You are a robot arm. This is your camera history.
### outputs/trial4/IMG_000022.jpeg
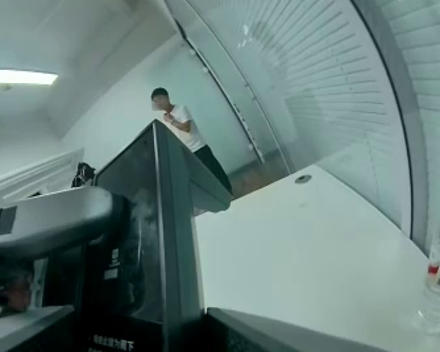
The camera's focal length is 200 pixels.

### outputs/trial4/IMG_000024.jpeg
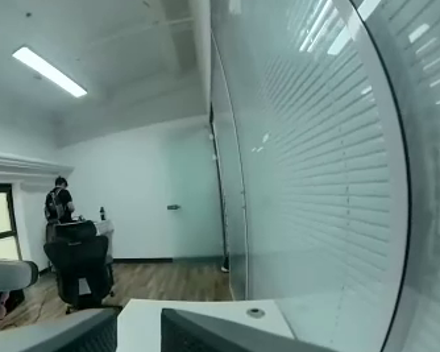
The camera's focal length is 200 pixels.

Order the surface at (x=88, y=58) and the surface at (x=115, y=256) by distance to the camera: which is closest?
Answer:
the surface at (x=88, y=58)
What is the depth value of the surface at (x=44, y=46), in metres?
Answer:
1.88 m
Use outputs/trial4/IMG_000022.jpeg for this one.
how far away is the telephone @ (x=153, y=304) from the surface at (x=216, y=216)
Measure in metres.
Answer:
0.90 m
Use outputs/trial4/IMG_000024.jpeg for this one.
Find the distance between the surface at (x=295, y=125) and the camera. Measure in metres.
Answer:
0.61 m
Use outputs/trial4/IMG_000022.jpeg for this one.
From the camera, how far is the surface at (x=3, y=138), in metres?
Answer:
2.11 m
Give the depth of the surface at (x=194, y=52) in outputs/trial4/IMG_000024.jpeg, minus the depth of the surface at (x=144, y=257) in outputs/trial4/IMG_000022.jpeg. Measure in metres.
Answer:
3.20 m
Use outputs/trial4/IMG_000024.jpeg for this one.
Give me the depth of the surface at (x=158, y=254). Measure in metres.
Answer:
3.41 m
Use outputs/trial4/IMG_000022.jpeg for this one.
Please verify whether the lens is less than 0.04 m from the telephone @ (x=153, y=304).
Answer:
no
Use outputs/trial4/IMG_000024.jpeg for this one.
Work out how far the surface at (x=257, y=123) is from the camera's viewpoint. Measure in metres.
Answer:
0.96 m
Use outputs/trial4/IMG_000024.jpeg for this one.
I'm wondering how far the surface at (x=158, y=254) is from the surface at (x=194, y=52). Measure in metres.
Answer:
3.66 m
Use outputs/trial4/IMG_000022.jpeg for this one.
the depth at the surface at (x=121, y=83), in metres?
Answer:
3.27 m
